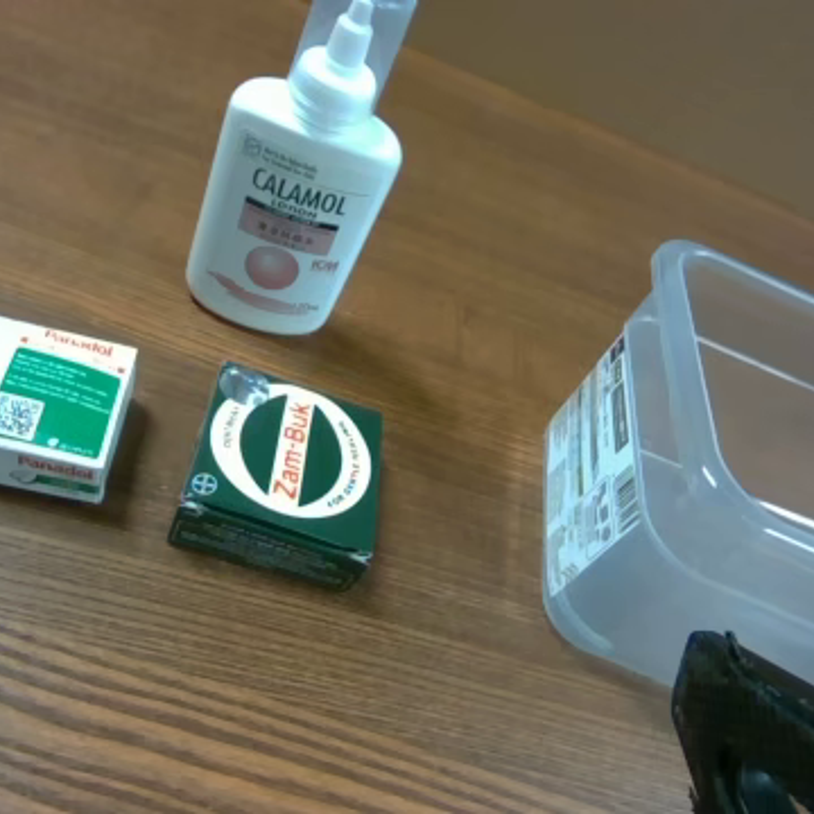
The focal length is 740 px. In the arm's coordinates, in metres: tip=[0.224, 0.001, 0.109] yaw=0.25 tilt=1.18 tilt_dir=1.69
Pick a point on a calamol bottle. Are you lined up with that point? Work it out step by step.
Calamol bottle: pixel (308, 154)
Where the gripper would land if lowered vertically: below the picture
Error right in the picture ~ 0.005 m
Error up in the picture ~ 0.186 m
Picture right, in the arm's axes = (cos(yaw), sin(yaw)) = (cos(0.25), sin(0.25)) = (0.969, 0.247)
Picture up, in the arm's axes = (-sin(yaw), cos(yaw)) = (-0.247, 0.969)
Move = error right * picture right + error up * picture up = 0.005 * (0.969, 0.247) + 0.186 * (-0.247, 0.969) = (-0.041, 0.181) m
New position = tip + move = (0.224, 0.001) + (-0.041, 0.181) = (0.183, 0.182) m
Distance to move = sqrt((-0.041)**2 + 0.181**2) = 0.186 m
Lined up (within 0.02 m)? 0.186 >= 0.02, so no
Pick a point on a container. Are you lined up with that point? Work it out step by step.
Container: pixel (790, 462)
Where the gripper would land if lowered vertically: below the picture
Error right in the picture ~ 0.249 m
Error up in the picture ~ 0.159 m
Picture right, in the arm's axes = (cos(yaw), sin(yaw)) = (cos(0.25), sin(0.25)) = (0.969, 0.247)
Picture up, in the arm's axes = (-sin(yaw), cos(yaw)) = (-0.247, 0.969)
Move = error right * picture right + error up * picture up = 0.249 * (0.969, 0.247) + 0.159 * (-0.247, 0.969) = (0.202, 0.216) m
New position = tip + move = (0.224, 0.001) + (0.202, 0.216) = (0.426, 0.217) m
Distance to move = sqrt(0.202**2 + 0.216**2) = 0.296 m
Lined up (within 0.02 m)? 0.296 >= 0.02, so no
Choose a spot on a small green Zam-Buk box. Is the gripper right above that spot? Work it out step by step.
Small green Zam-Buk box: pixel (283, 487)
Where the gripper would land if lowered vertically: below the picture
Error right in the picture ~ 0.019 m
Error up in the picture ~ 0.095 m
Picture right, in the arm's axes = (cos(yaw), sin(yaw)) = (cos(0.25), sin(0.25)) = (0.969, 0.247)
Picture up, in the arm's axes = (-sin(yaw), cos(yaw)) = (-0.247, 0.969)
Move = error right * picture right + error up * picture up = 0.019 * (0.969, 0.247) + 0.095 * (-0.247, 0.969) = (-0.005, 0.097) m
New position = tip + move = (0.224, 0.001) + (-0.005, 0.097) = (0.219, 0.098) m
Distance to move = sqrt((-0.005)**2 + 0.097**2) = 0.097 m
Lined up (within 0.02 m)? 0.097 >= 0.02, so no
